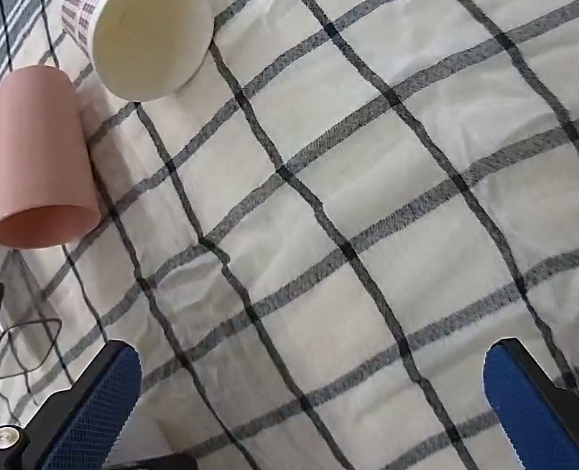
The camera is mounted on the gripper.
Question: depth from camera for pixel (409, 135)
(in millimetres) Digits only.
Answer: 187

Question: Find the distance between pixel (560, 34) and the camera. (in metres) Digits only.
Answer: 0.155

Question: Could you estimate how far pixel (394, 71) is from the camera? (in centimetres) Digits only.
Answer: 18.9

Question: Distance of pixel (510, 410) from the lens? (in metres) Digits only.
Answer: 0.089

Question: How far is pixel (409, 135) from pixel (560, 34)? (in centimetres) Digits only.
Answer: 8.7

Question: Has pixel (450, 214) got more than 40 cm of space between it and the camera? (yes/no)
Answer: no

